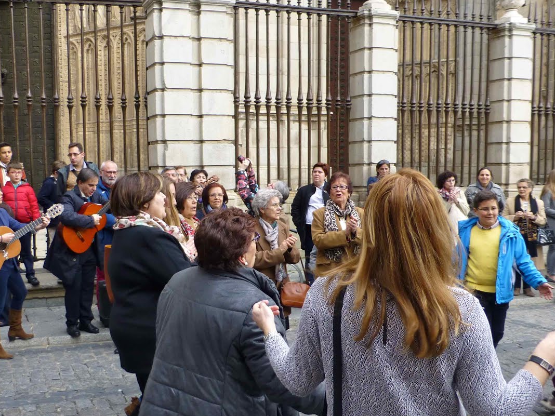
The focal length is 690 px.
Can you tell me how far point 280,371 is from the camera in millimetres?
2233

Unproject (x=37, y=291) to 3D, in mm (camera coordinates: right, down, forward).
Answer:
(-3027, 1055, 8483)

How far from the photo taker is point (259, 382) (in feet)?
8.22

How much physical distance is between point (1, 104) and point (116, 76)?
5218 mm

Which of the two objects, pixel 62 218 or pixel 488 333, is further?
pixel 62 218

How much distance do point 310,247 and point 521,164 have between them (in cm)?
557

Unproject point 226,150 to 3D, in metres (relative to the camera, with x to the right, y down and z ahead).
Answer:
(-0.78, -0.87, 10.46)

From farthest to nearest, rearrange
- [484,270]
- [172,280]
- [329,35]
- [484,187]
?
[329,35] → [484,187] → [484,270] → [172,280]

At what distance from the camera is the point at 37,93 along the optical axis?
503 inches

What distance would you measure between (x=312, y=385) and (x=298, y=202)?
7552 mm

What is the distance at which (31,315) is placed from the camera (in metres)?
7.95

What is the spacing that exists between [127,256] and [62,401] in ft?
8.01

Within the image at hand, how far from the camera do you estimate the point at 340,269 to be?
209 cm

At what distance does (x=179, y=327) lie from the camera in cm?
263

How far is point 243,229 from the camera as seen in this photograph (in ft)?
9.04

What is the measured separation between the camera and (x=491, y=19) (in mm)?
13305

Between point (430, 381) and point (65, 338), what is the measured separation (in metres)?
5.76

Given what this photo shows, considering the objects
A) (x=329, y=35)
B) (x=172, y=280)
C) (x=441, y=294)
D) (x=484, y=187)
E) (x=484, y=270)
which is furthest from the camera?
(x=329, y=35)

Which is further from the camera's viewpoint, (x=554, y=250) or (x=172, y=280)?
(x=554, y=250)

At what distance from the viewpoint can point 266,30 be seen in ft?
35.6

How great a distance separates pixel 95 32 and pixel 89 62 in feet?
15.5

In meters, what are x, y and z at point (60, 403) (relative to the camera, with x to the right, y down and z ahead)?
(-1.66, 1.50, 5.16)

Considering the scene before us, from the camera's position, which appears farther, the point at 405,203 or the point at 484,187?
the point at 484,187
